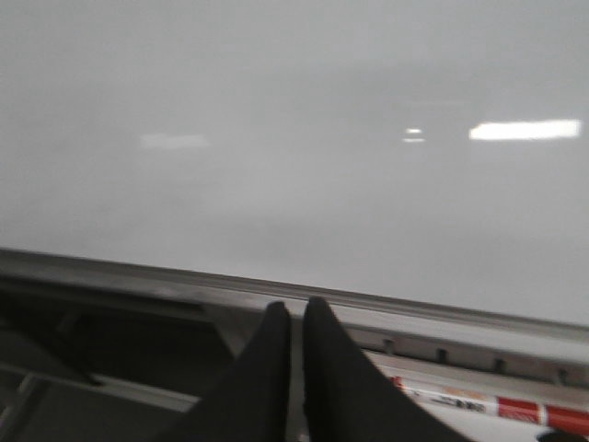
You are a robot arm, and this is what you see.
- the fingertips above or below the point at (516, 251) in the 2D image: below
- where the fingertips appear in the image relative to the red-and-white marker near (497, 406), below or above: above
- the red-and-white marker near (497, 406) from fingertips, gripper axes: right by 0.16 m, down by 0.19 m, forward by 0.17 m
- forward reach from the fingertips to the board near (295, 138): 0.14 m
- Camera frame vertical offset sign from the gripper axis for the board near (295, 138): up
